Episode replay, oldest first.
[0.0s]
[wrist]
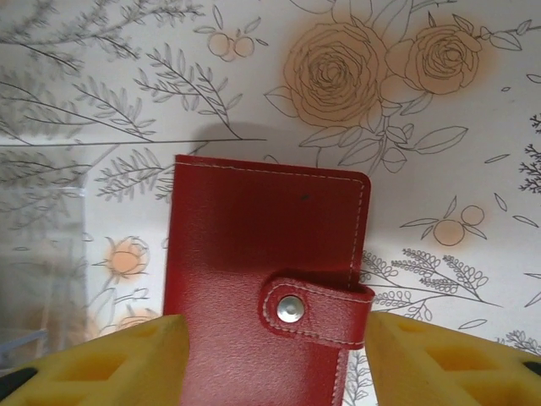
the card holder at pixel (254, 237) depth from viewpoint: 12.1 centimeters.
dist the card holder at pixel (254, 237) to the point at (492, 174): 9.5 centimeters.
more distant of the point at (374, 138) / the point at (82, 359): The point at (374, 138).
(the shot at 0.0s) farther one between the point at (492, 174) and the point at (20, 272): The point at (20, 272).
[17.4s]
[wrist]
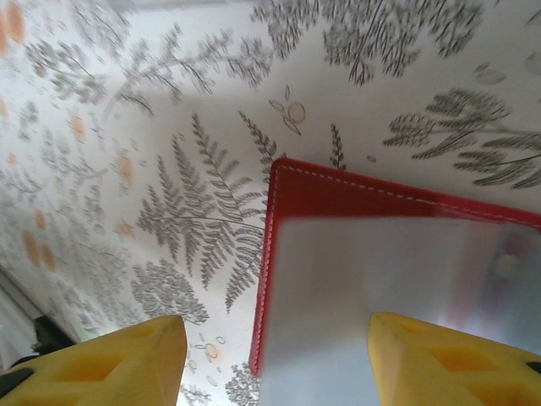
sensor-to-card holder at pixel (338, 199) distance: 11.4 centimeters.
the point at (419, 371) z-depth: 6.4 centimeters.
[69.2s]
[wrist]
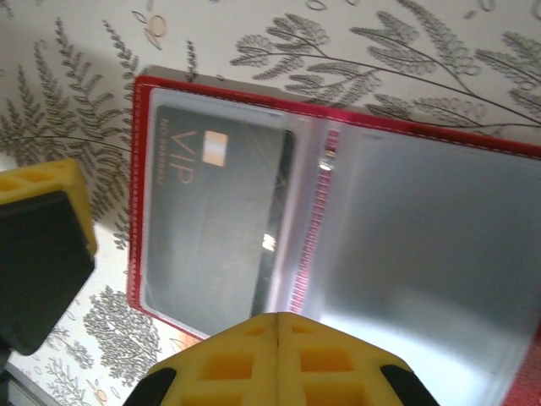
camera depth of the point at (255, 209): 11.6 centimeters.
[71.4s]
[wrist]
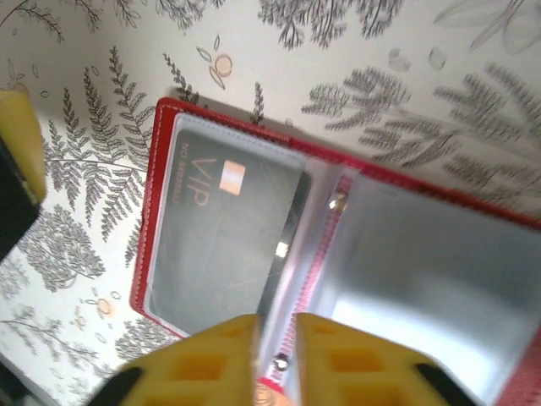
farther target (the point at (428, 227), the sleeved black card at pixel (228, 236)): The sleeved black card at pixel (228, 236).
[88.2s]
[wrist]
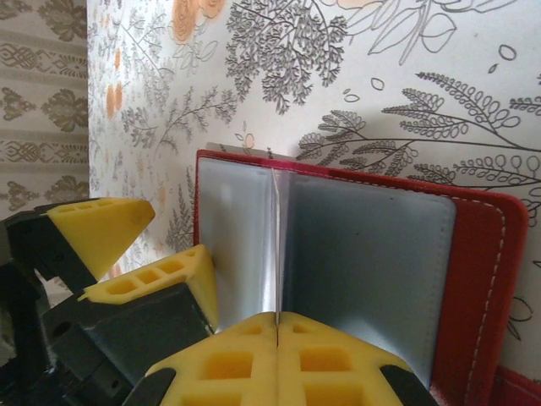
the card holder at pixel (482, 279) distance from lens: 7.3 centimeters.
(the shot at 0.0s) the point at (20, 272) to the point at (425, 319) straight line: 18.2 centimeters.
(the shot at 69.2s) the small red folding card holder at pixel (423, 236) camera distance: 9.6 centimeters.
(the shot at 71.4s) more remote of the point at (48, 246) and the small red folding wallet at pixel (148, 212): The point at (48, 246).
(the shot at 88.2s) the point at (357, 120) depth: 10.9 centimeters.
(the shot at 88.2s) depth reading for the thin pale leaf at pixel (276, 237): 12.5 centimeters.
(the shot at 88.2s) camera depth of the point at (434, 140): 8.9 centimeters.
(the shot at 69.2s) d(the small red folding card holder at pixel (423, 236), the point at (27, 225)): 11.8 centimeters.
